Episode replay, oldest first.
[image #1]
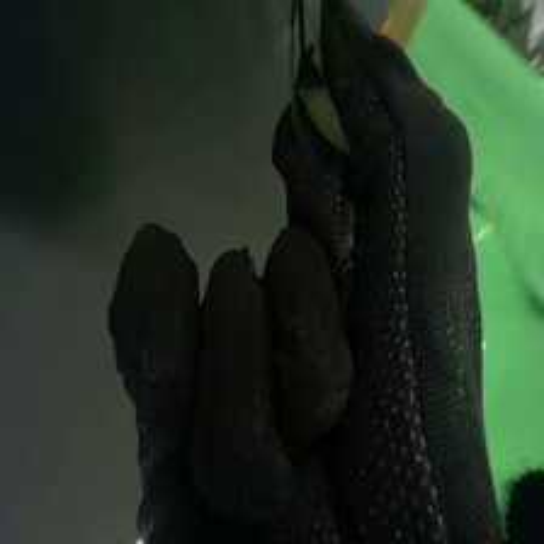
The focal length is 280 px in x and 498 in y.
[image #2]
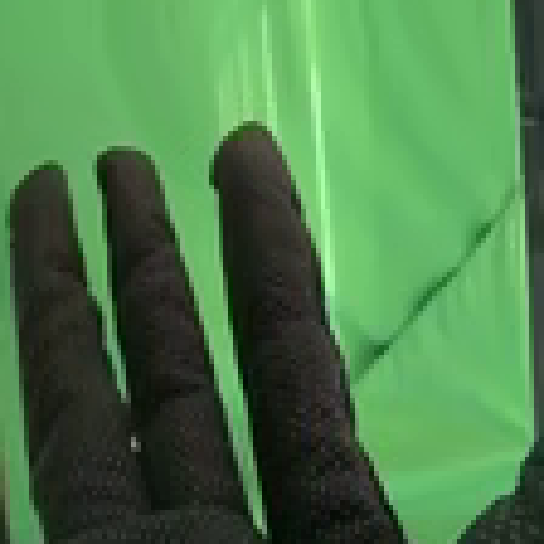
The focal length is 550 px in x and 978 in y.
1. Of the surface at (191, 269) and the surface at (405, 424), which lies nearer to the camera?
The surface at (191, 269)
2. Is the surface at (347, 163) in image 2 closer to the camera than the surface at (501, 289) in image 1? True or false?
False
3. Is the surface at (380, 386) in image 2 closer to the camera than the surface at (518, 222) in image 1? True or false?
False
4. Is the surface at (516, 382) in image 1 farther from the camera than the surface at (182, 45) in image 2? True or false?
False
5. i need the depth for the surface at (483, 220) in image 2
~169.2 cm
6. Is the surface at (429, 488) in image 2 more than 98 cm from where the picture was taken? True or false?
True
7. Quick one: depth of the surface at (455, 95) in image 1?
~110.6 cm
